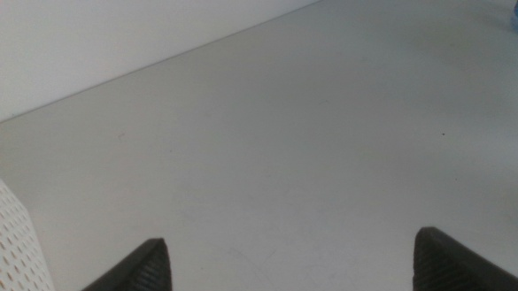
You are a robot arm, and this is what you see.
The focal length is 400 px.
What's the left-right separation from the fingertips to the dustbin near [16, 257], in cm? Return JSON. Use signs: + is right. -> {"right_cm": -24.5}
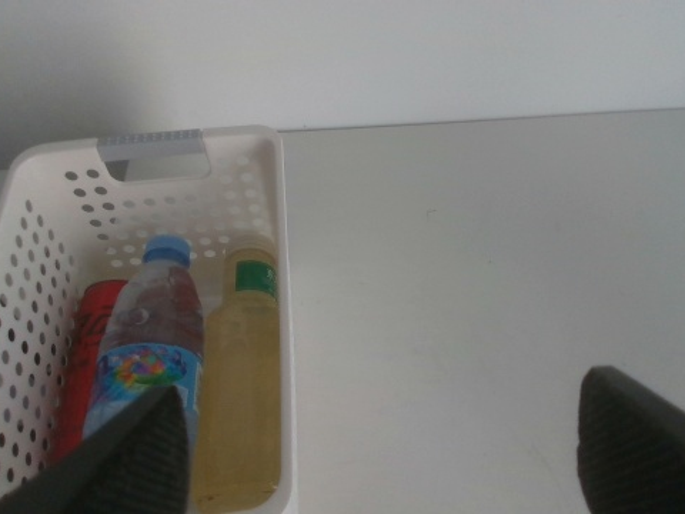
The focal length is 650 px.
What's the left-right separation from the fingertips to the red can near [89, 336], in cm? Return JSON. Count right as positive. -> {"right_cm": -20.6}
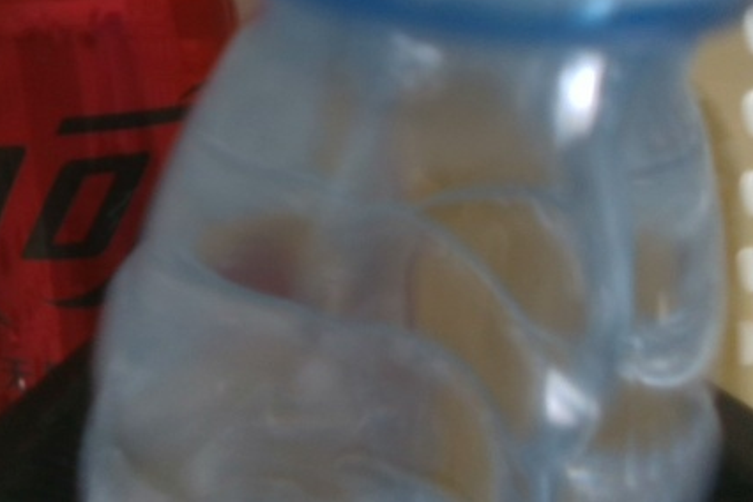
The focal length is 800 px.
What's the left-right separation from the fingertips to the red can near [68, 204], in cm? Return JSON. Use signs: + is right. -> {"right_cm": -5.9}
